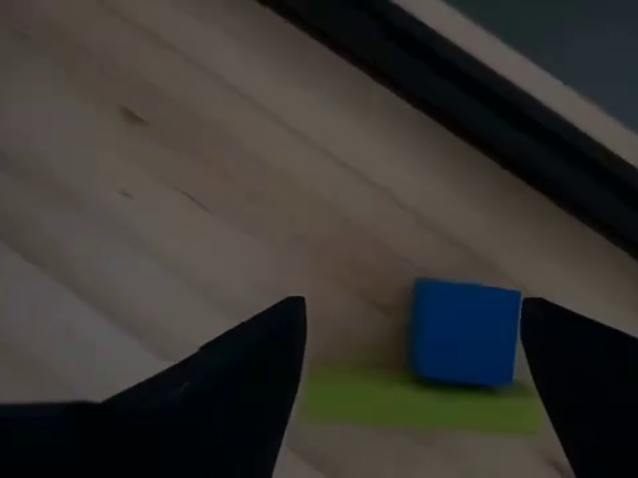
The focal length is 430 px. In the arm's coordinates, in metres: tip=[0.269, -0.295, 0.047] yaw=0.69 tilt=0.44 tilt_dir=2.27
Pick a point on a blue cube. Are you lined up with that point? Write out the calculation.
Blue cube: pixel (465, 332)
Where the gripper would land: (411, 307)
Gap right in the image ≈ 0.016 m
Gap up in the image ≈ -0.007 m
Image right, in the arm's axes = (cos(yaw), sin(yaw)) = (cos(0.69), sin(0.69)) = (0.771, 0.637)
Image up, in the arm's axes = (-sin(yaw), cos(yaw)) = (-0.637, 0.771)
Move = gap right × image right + gap up × image up = 0.016 × (0.771, 0.637) + (-0.007) × (-0.637, 0.771) = (0.017, 0.005) m
Goal = tip + move = (0.269, -0.295) + (0.017, 0.005) = (0.286, -0.290) m
Length of the move = √(0.017² + 0.005²) = 0.018 m
Lined up (within 0.02 m)? 0.018 < 0.02, so yes
